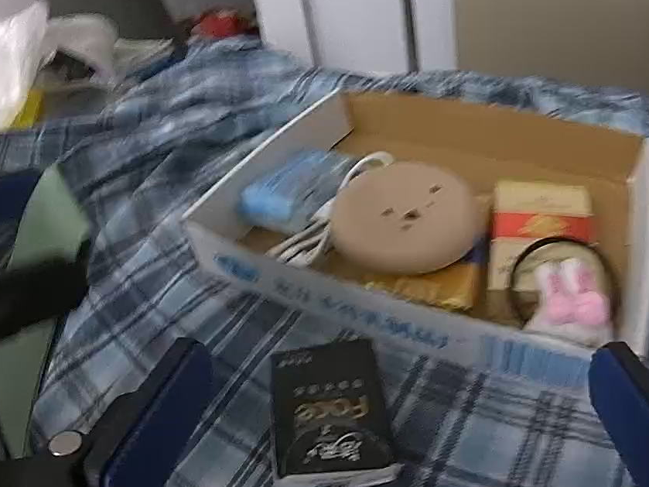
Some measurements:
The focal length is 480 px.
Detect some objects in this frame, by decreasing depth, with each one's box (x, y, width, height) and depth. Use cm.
white cable: [267, 151, 128, 117]; 27.3 cm
blue tissue pack: [239, 149, 115, 86]; 27.2 cm
red and cream box: [487, 180, 107, 137]; 26.0 cm
round beige object: [330, 162, 152, 113]; 24.4 cm
yellow packet: [360, 242, 125, 69]; 22.7 cm

